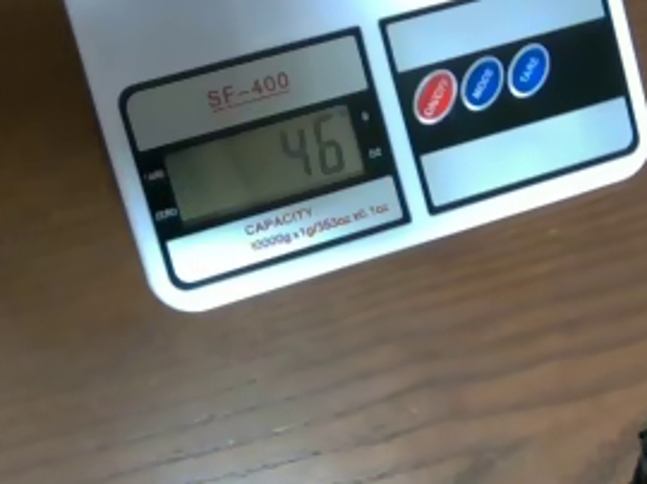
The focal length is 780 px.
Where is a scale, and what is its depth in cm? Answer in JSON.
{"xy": [358, 58], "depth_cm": 21.0}
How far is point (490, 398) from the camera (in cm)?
22.8
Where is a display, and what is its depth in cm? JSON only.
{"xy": [288, 156], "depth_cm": 20.8}
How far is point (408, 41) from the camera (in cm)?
21.2
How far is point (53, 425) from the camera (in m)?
0.21
